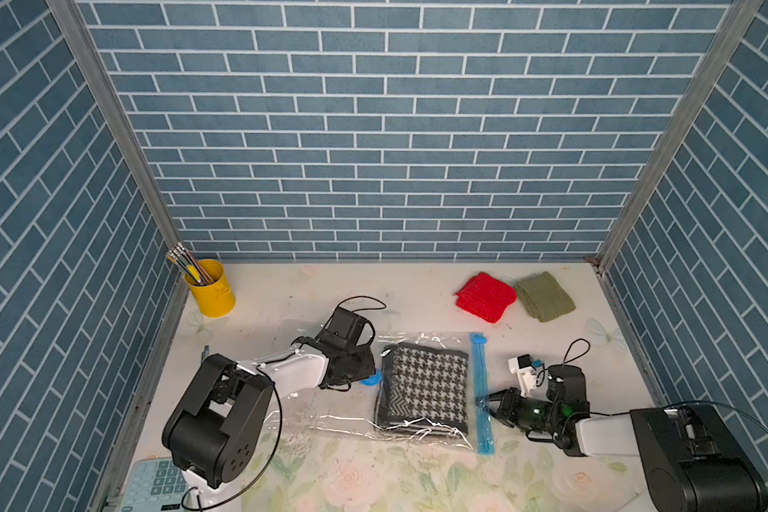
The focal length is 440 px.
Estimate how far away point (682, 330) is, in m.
0.953
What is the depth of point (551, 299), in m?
1.096
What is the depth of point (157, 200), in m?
1.083
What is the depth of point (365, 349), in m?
0.878
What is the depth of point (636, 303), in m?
1.139
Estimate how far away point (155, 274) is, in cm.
112.1
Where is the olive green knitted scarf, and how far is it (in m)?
(541, 294), 1.101 m
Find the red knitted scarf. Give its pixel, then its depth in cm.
(486, 297), 110.1 cm
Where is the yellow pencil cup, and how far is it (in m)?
(216, 299), 1.055 m
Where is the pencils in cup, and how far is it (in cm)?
(181, 255), 101.8 cm
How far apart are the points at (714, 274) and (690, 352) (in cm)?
17.8
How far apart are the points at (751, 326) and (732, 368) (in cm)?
9.3
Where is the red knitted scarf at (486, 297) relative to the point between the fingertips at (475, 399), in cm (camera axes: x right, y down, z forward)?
6.5, -21.9, 17.0
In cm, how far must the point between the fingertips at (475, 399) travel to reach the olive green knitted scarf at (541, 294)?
34.8
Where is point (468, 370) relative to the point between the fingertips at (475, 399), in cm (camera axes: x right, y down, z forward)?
-0.5, -5.4, 4.8
